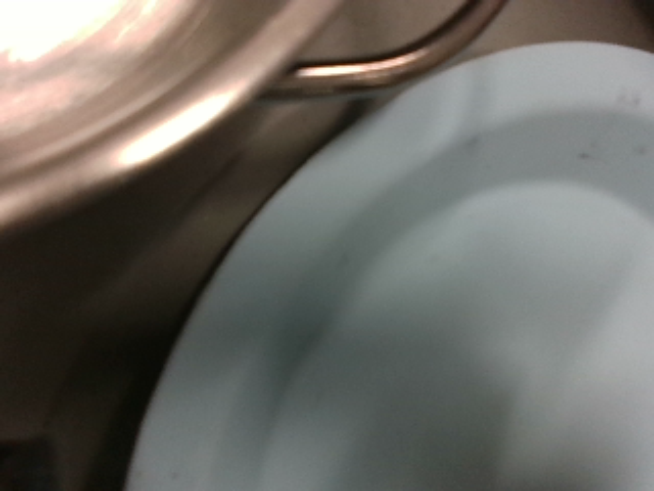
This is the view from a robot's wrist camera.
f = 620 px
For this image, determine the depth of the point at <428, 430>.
11.9 cm

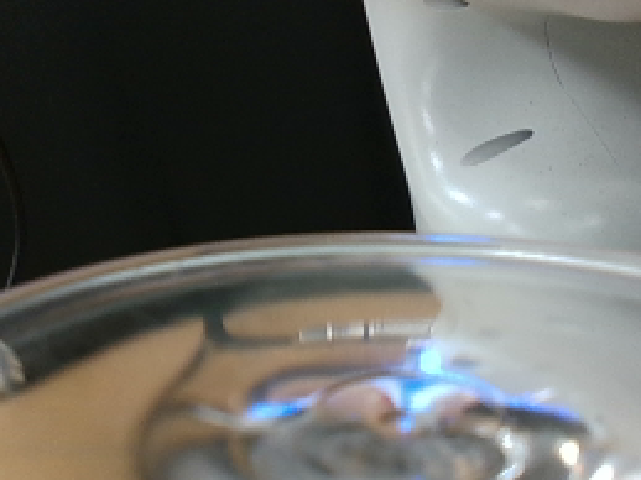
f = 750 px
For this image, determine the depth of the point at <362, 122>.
56.5 cm

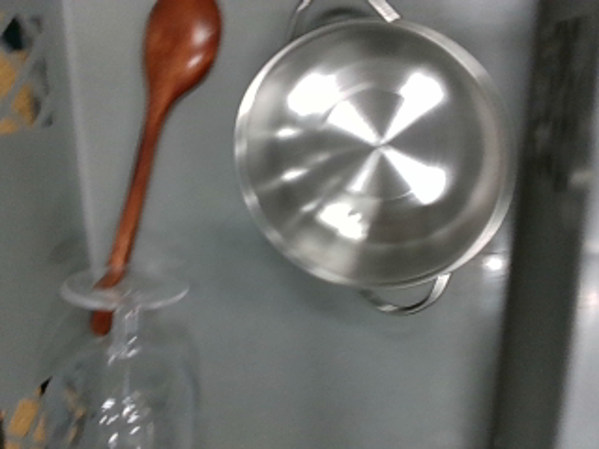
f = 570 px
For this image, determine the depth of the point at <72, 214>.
34.9 cm

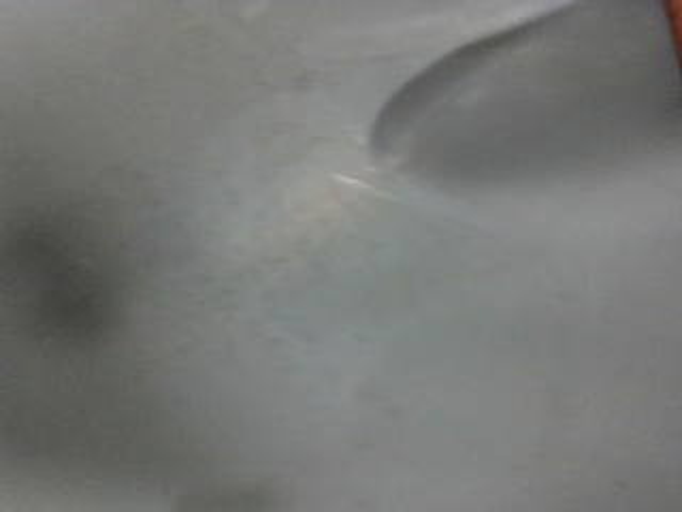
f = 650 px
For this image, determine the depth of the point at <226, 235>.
10.2 cm

